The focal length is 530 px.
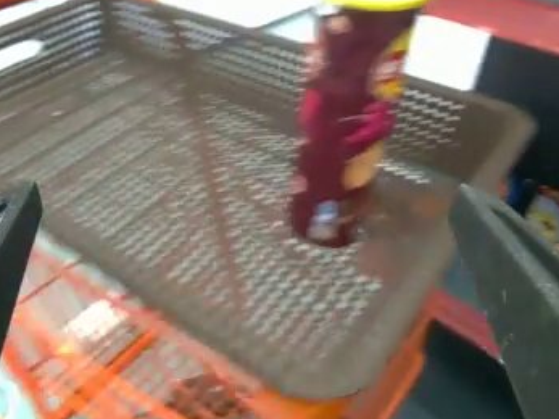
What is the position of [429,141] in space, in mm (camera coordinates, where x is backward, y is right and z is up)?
(-528, 138, 64)

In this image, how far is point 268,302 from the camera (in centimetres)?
42.4

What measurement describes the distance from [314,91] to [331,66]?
0.072 ft

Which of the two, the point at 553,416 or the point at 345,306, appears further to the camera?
the point at 345,306

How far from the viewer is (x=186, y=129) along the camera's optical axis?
582 mm

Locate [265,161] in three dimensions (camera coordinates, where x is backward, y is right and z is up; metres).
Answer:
(-0.549, -0.016, 0.048)

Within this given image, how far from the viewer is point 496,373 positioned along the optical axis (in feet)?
3.65

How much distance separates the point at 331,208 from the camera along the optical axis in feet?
1.37

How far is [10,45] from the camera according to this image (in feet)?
1.87

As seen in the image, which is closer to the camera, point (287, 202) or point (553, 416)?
point (553, 416)

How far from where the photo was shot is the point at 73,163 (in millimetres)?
530

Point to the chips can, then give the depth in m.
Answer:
(351,118), 0.362 m

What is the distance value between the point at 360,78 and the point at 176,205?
22.8 centimetres

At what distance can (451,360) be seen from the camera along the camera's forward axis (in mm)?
1127

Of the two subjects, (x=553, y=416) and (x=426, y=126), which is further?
(x=426, y=126)

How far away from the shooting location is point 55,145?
21.47 inches

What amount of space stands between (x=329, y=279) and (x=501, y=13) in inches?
13.47

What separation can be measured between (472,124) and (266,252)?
217mm
